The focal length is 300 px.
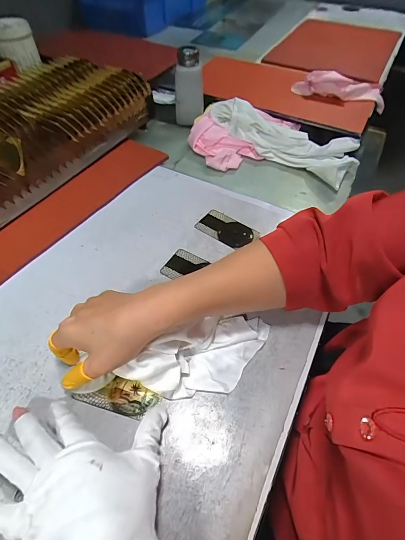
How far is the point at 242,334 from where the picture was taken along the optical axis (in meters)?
0.330

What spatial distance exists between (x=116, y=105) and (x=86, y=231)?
0.783 ft

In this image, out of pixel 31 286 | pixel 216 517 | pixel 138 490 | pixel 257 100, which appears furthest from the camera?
pixel 257 100

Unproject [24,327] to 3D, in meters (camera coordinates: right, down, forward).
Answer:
(-0.202, 0.066, 0.344)

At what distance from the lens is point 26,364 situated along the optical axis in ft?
1.045

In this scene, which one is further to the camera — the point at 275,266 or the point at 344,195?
the point at 344,195

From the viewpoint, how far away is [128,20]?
95.6 centimetres

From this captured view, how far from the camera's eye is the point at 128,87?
52.7 centimetres

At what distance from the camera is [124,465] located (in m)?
0.229

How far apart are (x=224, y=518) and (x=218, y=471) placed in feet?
0.104

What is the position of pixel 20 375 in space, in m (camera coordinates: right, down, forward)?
(-0.187, 0.109, 0.312)

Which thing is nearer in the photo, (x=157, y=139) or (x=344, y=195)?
(x=344, y=195)

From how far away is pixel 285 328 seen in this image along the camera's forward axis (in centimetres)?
34.8

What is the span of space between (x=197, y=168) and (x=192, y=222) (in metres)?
0.141

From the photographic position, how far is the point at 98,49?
982mm

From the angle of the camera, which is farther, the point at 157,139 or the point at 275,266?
the point at 157,139

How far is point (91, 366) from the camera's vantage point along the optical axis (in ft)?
0.871

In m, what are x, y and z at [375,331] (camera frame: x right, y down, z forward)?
(0.115, 0.041, 0.201)

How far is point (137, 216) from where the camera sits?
0.452 metres

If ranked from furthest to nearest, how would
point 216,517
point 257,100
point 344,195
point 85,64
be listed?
point 257,100, point 85,64, point 344,195, point 216,517

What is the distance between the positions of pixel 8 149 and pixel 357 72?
1343 millimetres

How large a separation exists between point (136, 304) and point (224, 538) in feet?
0.642

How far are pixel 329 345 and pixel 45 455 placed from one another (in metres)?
0.359
